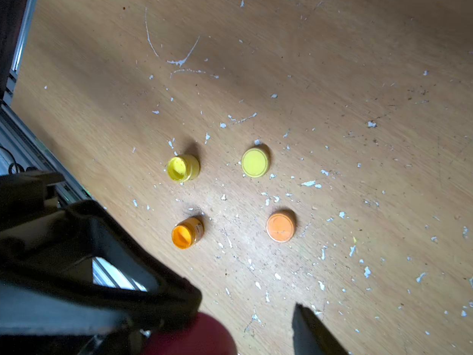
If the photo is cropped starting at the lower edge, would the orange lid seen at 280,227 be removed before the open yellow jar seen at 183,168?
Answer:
Yes.
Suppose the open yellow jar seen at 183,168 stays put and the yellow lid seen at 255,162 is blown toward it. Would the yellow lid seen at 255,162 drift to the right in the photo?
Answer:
No.
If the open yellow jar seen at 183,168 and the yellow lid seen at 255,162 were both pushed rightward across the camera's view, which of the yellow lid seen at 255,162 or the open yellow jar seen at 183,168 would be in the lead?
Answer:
The yellow lid.
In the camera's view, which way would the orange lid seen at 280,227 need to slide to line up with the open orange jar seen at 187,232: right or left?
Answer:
Left.
